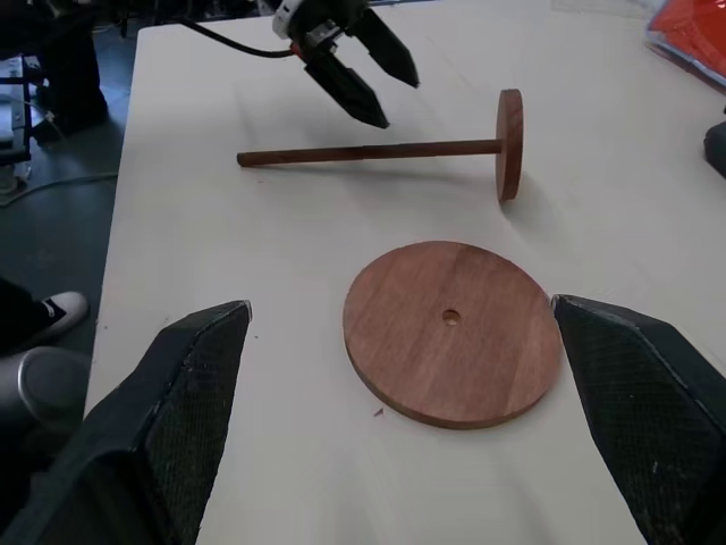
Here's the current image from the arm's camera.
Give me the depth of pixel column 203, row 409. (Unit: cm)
about 7.4 centimetres
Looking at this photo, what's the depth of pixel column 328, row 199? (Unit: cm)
about 37.8 centimetres
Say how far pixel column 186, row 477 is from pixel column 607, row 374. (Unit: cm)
about 7.4 centimetres
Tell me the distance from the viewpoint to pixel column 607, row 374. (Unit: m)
about 0.081 metres
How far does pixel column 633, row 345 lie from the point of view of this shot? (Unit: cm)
about 7.4 centimetres
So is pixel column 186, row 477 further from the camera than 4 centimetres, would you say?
yes
